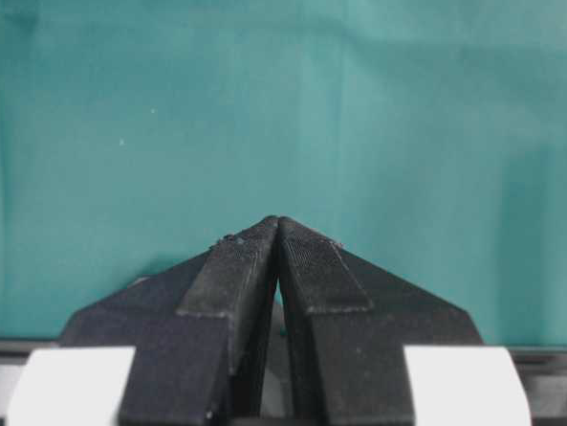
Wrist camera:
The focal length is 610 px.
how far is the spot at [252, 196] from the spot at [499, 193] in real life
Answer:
Roughly 19 centimetres.
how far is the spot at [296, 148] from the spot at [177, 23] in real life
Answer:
Roughly 13 centimetres.
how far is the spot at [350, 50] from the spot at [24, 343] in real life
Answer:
Roughly 33 centimetres.
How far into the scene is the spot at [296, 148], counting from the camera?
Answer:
Estimated at 46 centimetres.
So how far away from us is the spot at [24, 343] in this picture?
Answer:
It's roughly 47 centimetres from the lens.
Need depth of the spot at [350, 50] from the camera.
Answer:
The spot at [350, 50] sits about 45 centimetres away.
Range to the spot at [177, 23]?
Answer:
I'd say 44 centimetres.
